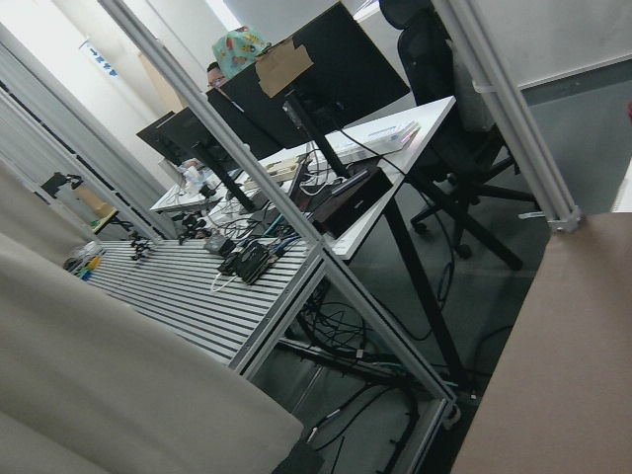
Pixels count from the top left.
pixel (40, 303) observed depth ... 743 mm.
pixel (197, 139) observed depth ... 1743 mm.
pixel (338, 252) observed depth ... 1177 mm.
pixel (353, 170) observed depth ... 1423 mm.
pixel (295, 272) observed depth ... 1074 mm.
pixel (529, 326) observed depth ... 563 mm.
